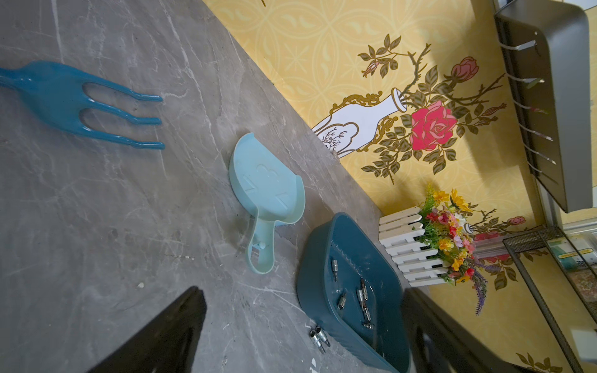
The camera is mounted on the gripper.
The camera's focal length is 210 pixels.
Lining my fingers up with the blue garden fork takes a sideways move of 20.5 cm left.
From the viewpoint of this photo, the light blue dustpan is 34.0 cm away.
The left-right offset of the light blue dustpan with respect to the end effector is 5.2 cm left.
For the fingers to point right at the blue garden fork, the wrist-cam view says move up.
